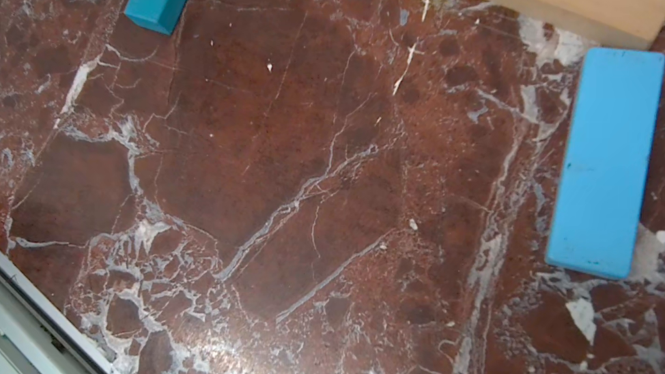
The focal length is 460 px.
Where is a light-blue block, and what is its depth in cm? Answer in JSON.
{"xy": [612, 132], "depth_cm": 18.6}
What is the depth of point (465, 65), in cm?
22.6
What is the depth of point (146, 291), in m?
0.259
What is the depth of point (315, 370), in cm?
21.9
